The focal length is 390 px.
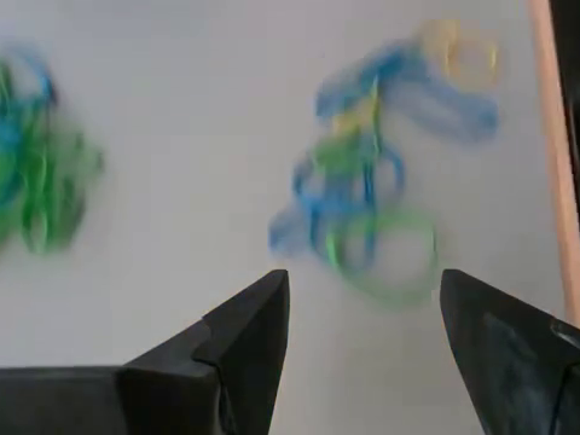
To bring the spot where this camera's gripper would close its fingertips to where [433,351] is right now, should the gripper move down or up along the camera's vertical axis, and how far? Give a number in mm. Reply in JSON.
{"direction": "down", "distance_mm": 55}

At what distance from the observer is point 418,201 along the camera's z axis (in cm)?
23.1

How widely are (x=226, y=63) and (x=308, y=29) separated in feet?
0.202

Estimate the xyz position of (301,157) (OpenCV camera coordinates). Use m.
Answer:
(0.008, -0.038, 0.251)

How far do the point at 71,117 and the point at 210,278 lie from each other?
0.511 ft

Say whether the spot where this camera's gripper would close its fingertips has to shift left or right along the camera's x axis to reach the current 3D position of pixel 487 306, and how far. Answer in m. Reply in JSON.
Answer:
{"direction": "right", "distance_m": 0.020}

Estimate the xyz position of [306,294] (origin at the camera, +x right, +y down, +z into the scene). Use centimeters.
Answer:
(1.0, 4.5, 23.2)

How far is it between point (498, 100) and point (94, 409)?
26.5 centimetres

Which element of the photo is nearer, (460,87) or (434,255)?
(434,255)

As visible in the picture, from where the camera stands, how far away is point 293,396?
8.67 inches

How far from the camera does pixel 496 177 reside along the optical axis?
0.742 feet

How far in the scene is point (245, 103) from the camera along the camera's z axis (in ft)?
0.877

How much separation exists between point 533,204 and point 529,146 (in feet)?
0.121

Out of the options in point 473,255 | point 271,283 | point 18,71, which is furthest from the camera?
point 18,71

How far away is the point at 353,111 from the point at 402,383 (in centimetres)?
16.7

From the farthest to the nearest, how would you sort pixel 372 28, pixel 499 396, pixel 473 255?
1. pixel 372 28
2. pixel 473 255
3. pixel 499 396

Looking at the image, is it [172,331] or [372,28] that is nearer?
[172,331]

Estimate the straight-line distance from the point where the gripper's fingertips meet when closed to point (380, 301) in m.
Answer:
0.122

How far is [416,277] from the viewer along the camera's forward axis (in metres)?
0.222

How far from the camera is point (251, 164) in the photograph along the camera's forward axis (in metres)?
0.257

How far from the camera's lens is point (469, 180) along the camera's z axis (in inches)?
9.00

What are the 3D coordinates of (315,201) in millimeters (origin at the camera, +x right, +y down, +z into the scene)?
(17, -10, 242)

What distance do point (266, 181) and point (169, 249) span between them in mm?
74

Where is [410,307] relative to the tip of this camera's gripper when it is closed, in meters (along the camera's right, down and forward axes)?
(0.048, 0.032, 0.111)

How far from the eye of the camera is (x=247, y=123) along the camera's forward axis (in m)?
0.264

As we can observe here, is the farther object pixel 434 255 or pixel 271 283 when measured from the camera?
pixel 434 255

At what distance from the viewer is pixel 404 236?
0.748 ft
